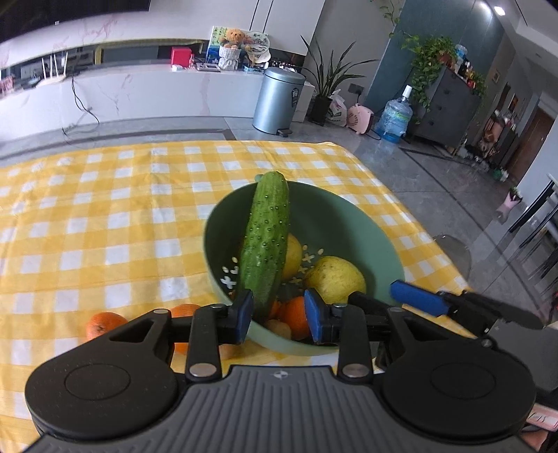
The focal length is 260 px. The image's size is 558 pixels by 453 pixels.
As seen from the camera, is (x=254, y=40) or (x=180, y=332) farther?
(x=254, y=40)

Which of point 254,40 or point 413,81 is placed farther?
point 413,81

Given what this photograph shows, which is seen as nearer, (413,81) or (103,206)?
(103,206)

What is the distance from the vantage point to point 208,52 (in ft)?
4.571

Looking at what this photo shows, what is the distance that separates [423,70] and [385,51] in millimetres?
445

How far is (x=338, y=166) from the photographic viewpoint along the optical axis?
1.781ft

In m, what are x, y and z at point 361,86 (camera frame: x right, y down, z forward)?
(0.759, -1.368, 2.079)

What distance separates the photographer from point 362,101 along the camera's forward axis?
2199mm

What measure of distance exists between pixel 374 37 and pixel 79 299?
8.347 ft

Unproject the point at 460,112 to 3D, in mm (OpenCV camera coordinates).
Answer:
(2164, -1453, 2318)

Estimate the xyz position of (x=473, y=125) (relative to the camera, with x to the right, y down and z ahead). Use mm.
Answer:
(2919, -1612, 2863)

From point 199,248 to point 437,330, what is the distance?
0.272 metres

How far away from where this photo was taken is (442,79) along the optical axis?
6.169ft

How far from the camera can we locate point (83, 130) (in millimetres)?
1122

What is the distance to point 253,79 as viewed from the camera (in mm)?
1466

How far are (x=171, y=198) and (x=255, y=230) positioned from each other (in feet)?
0.618

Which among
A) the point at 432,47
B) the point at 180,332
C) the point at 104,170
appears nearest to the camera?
the point at 180,332

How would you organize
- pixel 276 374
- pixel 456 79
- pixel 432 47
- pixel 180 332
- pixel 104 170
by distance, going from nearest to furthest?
1. pixel 276 374
2. pixel 180 332
3. pixel 104 170
4. pixel 432 47
5. pixel 456 79

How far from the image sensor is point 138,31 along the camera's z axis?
1084mm

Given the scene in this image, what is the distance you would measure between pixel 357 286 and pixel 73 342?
0.290 metres

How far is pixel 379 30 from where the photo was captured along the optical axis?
163.7 centimetres

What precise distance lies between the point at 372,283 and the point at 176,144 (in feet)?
1.360

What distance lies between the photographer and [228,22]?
129.3cm
